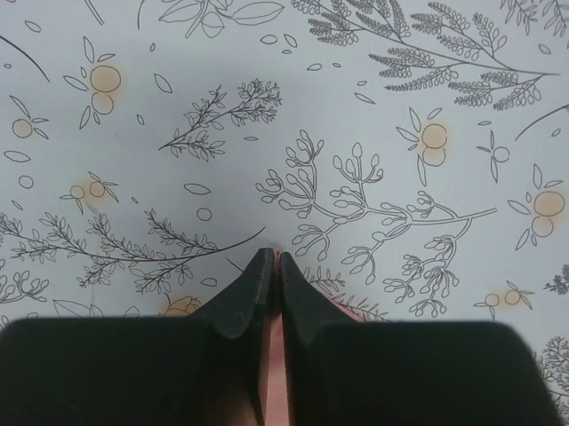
### Is the point at 218,287 less than 200 mm from the camera?
(A) No
(B) Yes
(B)

### i need the depth for the point at 131,21
(A) 139 mm
(B) 256 mm
(C) 470 mm
(A)

### From where this photo was taken, how far away is the point at 290,132?
(A) 144 mm
(B) 66 mm
(A)

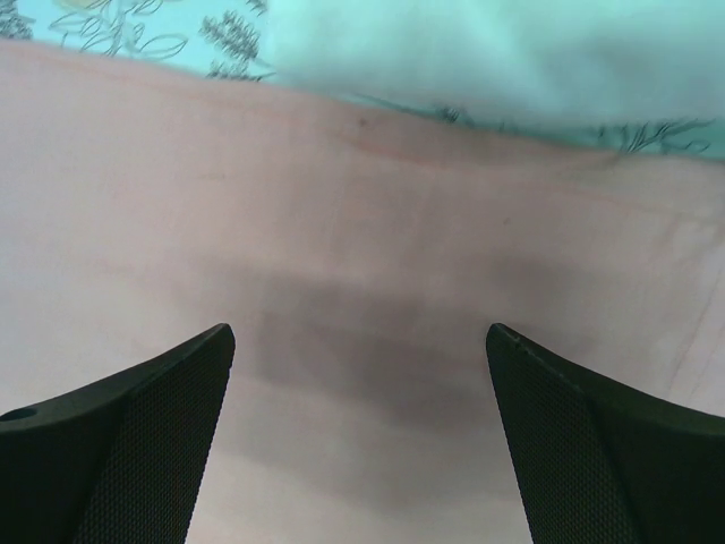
### Is the point at 270,127 less than 300 mm from the camera?
(A) No
(B) Yes
(B)

### i need the depth for the point at 468,258
(A) 70 mm
(B) 153 mm
(B)

### From where this photo was taken, how far away is the point at 70,503?
(A) 68 mm
(B) 36 mm
(A)

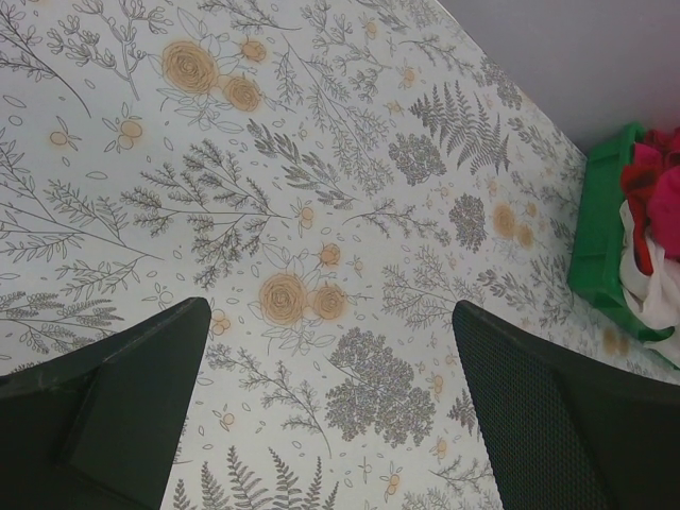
### Is the point at 422,256 less than 200 mm from the camera?
(A) Yes
(B) No
(B)

### i need the depth for the point at 171,172
(A) 511 mm
(B) 284 mm
(C) 157 mm
(B)

### From where this photo was taken, how far away is the point at 456,425?
(A) 399 mm
(B) 636 mm
(C) 1014 mm
(A)

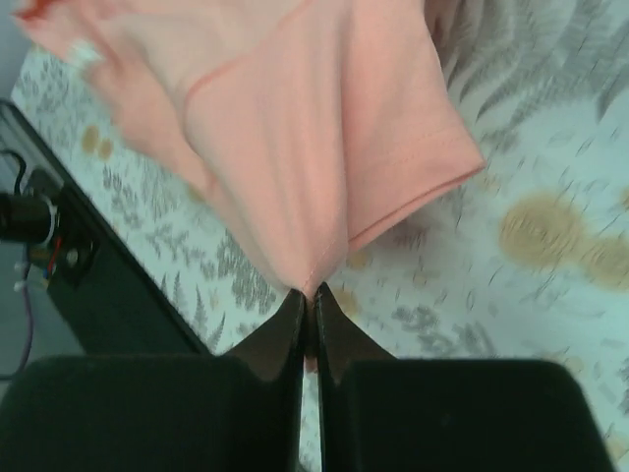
### Is the point at 340,80 less than 90 mm from the camera?
(A) No
(B) Yes
(A)

### i need the depth for the point at 28,154
(A) 314 mm
(B) 1014 mm
(C) 565 mm
(D) 175 mm
(C)

### From where this photo was taken, how far away is the point at 251,299?
(A) 331 mm
(B) 235 mm
(A)

